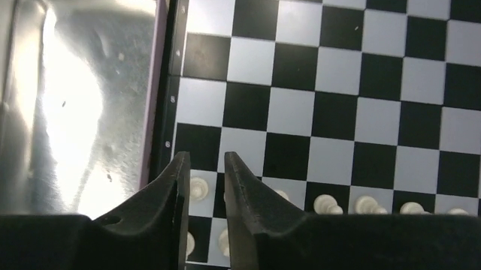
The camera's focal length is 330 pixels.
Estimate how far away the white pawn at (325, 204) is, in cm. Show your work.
Actual size ≈ 1.6 cm
Edge pixels: (313, 204), (337, 204)
Size in the image = 337 − 313 = 24 px
Depth = focal length × actual size / size in the image = 330 × 1.6 / 24 = 22.0 cm
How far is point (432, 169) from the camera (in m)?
0.231
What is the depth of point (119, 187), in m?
0.237
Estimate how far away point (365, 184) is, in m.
0.229
